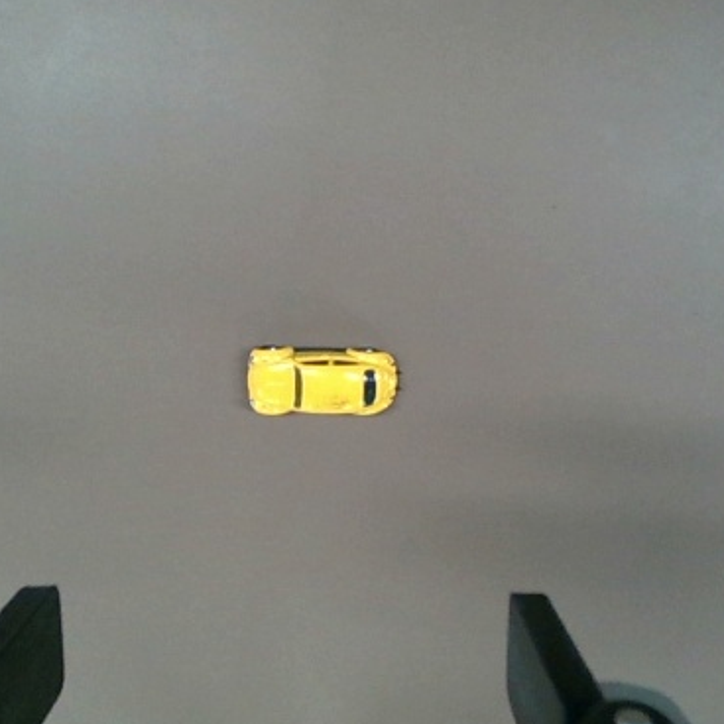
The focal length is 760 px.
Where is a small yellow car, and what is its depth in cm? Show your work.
Position in the image: (290, 378)
Edge pixels: (248, 380), (398, 380)
Size in the image = 398 - 248 = 150 px
Actual size ≈ 10.4 cm
Depth = focal length * actual size / size in the image = 760 * 10.4 / 150 = 52.7 cm
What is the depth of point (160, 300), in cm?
55.4
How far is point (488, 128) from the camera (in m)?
0.527
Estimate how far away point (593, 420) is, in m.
0.561
